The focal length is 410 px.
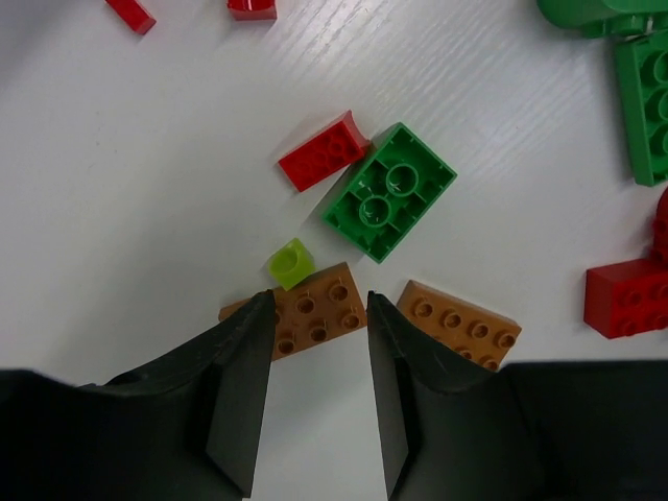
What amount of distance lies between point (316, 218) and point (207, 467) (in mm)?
124

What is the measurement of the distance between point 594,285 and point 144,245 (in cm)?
21.7

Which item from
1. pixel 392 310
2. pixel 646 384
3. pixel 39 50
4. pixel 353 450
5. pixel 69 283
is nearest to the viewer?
pixel 646 384

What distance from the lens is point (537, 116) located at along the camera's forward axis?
0.179 metres

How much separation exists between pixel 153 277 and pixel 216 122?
75 mm

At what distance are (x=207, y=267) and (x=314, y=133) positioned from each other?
0.077m

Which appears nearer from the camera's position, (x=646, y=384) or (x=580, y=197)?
(x=646, y=384)

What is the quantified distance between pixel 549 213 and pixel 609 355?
0.322 feet

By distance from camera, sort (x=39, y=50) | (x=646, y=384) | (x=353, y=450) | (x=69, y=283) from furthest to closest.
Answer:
(x=353, y=450)
(x=69, y=283)
(x=39, y=50)
(x=646, y=384)

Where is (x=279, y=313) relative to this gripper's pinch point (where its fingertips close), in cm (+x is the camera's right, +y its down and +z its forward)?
(-2.0, 1.0, 3.4)

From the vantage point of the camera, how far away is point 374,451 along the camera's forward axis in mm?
232

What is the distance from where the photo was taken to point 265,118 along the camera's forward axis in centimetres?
16.7

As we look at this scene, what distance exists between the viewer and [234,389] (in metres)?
0.089

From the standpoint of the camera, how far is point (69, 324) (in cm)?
18.7

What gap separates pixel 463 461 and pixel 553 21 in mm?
181

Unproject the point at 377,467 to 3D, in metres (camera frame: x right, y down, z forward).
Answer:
(0.023, 0.126, 0.237)

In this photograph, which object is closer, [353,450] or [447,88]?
[447,88]

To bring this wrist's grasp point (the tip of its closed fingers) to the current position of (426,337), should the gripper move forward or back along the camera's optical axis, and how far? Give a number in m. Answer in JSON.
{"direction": "back", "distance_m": 0.051}

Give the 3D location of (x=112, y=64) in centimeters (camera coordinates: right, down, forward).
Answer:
(-8.6, -7.1, 15.4)

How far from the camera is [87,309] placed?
0.185 metres

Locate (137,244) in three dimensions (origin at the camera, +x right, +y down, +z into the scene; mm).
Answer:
(-88, -3, 178)

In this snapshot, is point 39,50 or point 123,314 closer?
point 39,50

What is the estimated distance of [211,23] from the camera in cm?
15.3

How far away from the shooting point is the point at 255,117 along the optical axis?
0.545 ft

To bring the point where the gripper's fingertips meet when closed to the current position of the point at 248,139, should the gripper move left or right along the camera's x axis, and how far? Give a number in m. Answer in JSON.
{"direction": "left", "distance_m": 0.030}

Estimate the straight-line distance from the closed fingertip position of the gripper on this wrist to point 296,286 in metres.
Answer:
0.039

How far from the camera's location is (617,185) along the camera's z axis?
0.637 feet
